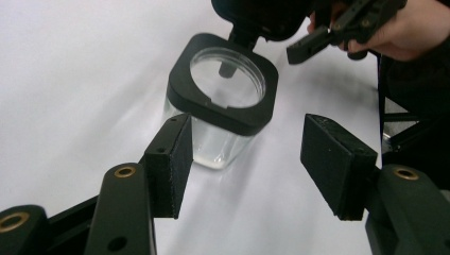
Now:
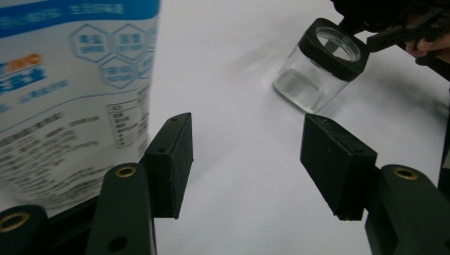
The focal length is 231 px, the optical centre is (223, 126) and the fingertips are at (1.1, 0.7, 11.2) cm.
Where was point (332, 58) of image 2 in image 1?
[221, 114]
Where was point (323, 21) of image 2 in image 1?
[202, 41]
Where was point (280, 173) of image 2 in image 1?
out of view
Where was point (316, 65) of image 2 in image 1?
[204, 121]
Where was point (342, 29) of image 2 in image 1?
[234, 43]
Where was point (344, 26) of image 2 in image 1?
[237, 37]
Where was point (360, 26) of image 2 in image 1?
[258, 33]
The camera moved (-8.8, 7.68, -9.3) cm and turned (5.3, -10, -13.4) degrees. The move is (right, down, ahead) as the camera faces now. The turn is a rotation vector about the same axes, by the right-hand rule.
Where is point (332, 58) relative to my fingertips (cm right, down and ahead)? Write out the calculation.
Same point in image 1: (221, 114)
Lens distortion: small
Without the rotation = (221, 114) rotated by (-5.3, 10, 13.4) degrees = (262, 140)
Parallax in y = 140 − 58 = 82 px
Pixels from centre = 140 − 126 = 14 px
Depth = (focal length × move down − pixels from centre × move ahead) / parallax = (231 × 7.68 − 14 × (-9.3)) / 82 = (1774.08 − (-130.2)) / 82 = 1904.28 / 82 = 23.2 cm
Right of the camera = (x − centre x) × depth / focal length = (332 − 223) × 23.2 / 231 = 10.9 cm
Down from the camera = (y − centre y) × depth / focal length = (58 − 126) × 23.2 / 231 = -6.8 cm
From the fingertips = (right, down, depth) − fingertips = (10.9, -6.8, 23.2) − (1.1, 0.7, 11.2) = (9.8, -7.5, 12.0) cm
Between the fingers? no
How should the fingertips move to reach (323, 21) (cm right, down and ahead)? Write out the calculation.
Same point in image 1: (202, 41)
Lens distortion: small
Without the rotation = (202, 41) rotated by (-5.3, 10, 13.4) degrees = (259, 66)
Parallax in x = 259 − 323 = -64 px
Pixels from centre = 259 − 223 = 36 px
Depth = (focal length × move right − pixels from centre × move ahead) / parallax = (231 × (-8.8) − 36 × (-9.3)) / (-64) = (-2032.8 − (-334.8)) / (-64) = -1698 / (-64) = 26.5 cm
Right of the camera ≈ 11.6 cm
Down from the camera ≈ -12.3 cm
From the fingertips = (right, down, depth) − fingertips = (11.6, -12.3, 26.5) − (1.1, 0.7, 11.2) = (10.5, -13.0, 15.3) cm
Between the fingers? no
